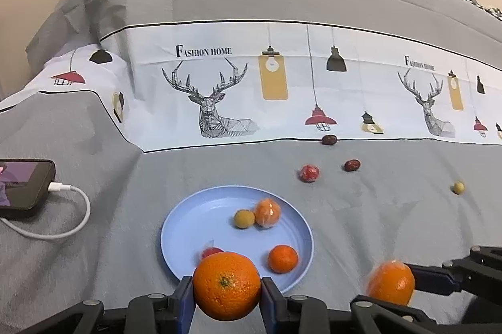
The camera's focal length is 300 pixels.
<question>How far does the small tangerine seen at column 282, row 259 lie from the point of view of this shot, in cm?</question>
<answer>~35.8 centimeters</answer>
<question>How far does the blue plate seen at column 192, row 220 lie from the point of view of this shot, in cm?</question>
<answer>~41.9 centimeters</answer>
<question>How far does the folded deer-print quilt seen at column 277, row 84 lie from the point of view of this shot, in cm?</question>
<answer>~63.4 centimeters</answer>
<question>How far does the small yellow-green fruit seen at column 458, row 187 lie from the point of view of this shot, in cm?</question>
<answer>~49.1 centimeters</answer>
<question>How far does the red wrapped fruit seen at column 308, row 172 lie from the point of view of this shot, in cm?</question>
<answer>~50.3 centimeters</answer>
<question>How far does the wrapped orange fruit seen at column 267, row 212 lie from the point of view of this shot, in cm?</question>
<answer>~40.8 centimeters</answer>
